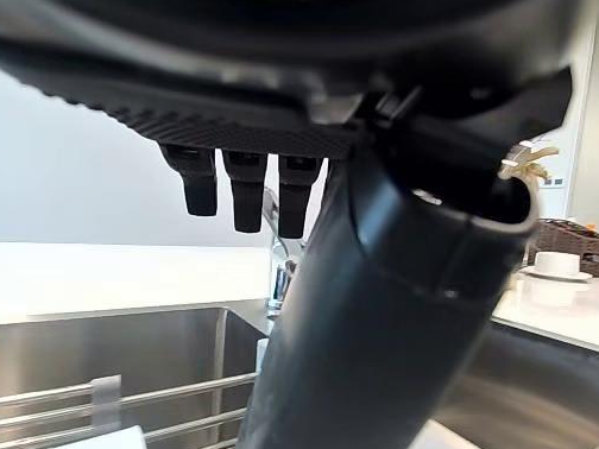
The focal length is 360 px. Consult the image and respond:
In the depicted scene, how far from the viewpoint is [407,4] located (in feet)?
0.14

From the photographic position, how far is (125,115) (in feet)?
0.21

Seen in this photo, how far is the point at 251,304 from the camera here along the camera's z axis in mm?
478

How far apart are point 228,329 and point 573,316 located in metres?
0.46

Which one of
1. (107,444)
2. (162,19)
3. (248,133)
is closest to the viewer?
(162,19)

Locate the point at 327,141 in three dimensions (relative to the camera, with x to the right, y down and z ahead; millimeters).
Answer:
(5, -15, 68)

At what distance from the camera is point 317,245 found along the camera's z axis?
65 mm

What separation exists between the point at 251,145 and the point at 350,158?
0.03m

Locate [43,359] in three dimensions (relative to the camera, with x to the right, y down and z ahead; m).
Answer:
(-0.251, 0.133, 0.357)

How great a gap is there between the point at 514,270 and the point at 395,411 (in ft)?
0.10

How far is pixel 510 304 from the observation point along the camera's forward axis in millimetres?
536

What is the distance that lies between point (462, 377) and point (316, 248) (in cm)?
53.9

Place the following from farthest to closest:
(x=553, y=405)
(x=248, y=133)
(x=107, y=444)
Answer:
(x=553, y=405)
(x=107, y=444)
(x=248, y=133)

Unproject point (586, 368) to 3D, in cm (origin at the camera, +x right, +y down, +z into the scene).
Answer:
(31.1, 15.6, 37.7)

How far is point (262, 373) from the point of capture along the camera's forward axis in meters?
0.08

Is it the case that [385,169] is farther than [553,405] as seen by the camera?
No

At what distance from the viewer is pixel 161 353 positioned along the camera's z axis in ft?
1.34

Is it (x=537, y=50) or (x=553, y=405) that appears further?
(x=553, y=405)

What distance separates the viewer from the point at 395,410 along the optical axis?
0.06 m

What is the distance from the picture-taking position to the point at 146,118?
0.06 metres

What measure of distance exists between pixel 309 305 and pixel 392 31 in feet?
0.14

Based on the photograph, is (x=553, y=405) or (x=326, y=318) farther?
(x=553, y=405)
